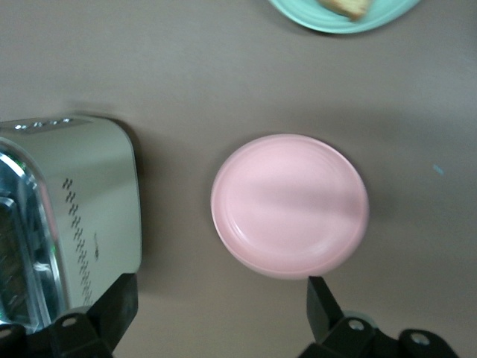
camera depth of the light blue plate located at (307, 13) (centimeters) ... 31.5
the toaster located at (70, 212) lateral position vs fingertips (centimeters; use signs: + is right) ... -15.3
the light blue plate located at (307, 13) lateral side ... right
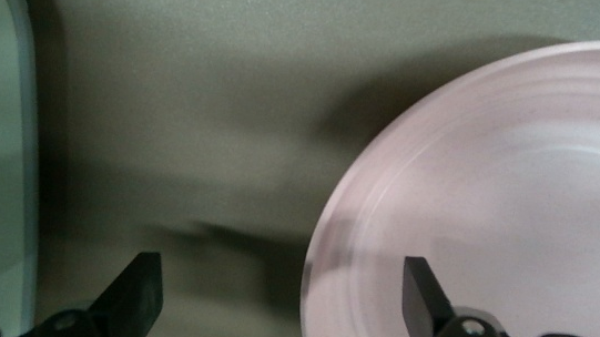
camera depth of the pink plate located at (517, 177) (centimeters) ... 16.8
the pink plate located at (517, 177) lateral position vs fingertips (centimeters; count right as positive) ... 9.2
